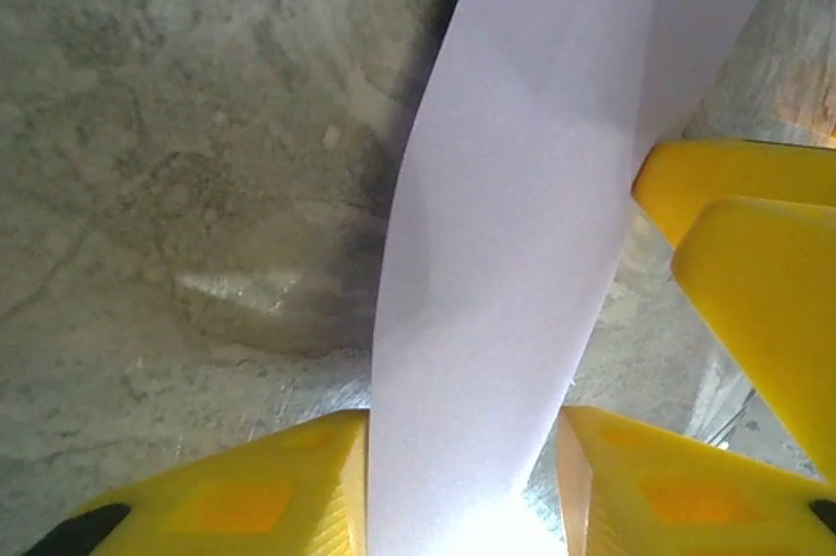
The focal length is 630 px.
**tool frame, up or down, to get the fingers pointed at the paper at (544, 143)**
up

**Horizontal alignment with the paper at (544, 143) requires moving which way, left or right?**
right

